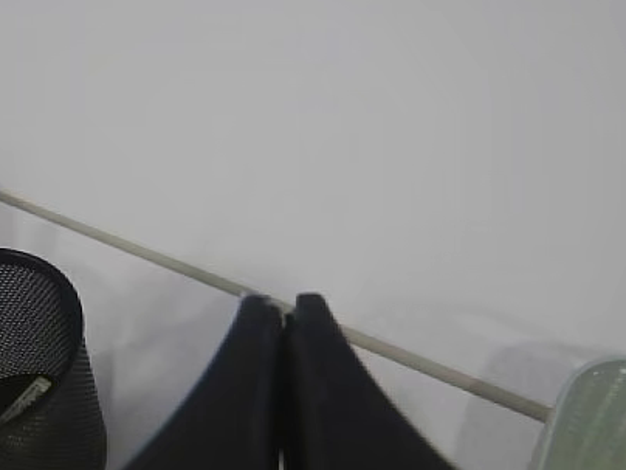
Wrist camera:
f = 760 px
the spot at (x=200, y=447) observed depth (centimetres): 7.8
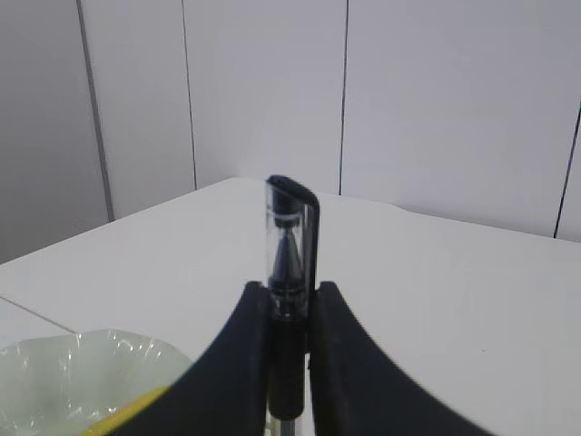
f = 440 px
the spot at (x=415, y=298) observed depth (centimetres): 56.5
